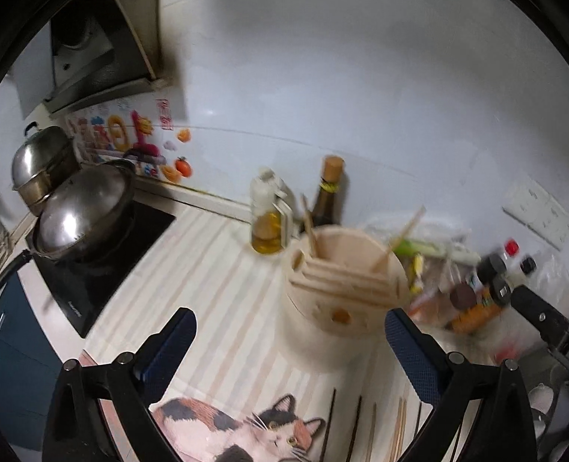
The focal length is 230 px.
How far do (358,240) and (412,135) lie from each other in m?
0.193

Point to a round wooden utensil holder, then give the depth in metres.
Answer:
(340, 298), 0.223 metres

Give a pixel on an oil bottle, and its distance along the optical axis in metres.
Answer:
(267, 224), 0.445 metres

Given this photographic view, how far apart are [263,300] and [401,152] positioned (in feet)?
1.196

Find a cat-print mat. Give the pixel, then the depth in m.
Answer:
(232, 433), 0.250 m

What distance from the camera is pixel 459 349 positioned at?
13.47 inches

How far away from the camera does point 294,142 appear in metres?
0.389

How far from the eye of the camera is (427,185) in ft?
1.107

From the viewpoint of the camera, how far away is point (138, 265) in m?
0.459

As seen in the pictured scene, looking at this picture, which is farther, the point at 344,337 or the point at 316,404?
the point at 316,404

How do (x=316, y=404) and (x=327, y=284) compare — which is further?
(x=316, y=404)

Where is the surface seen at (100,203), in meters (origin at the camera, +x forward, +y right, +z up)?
(0.397, -0.420, 0.070)

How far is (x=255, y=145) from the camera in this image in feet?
1.383

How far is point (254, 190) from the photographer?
0.401 meters

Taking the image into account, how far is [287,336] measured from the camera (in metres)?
0.274

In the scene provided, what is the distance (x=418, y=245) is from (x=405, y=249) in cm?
3.2

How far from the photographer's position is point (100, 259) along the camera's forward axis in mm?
401

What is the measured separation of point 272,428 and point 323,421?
84 millimetres

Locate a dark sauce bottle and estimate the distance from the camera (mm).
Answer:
(329, 198), 371 mm

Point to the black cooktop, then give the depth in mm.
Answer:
(101, 272), 425 mm

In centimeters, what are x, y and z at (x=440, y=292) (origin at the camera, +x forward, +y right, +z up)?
(35.7, 30.2, -11.5)

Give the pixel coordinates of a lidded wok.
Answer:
[82,213]

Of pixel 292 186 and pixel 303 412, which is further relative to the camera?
pixel 292 186
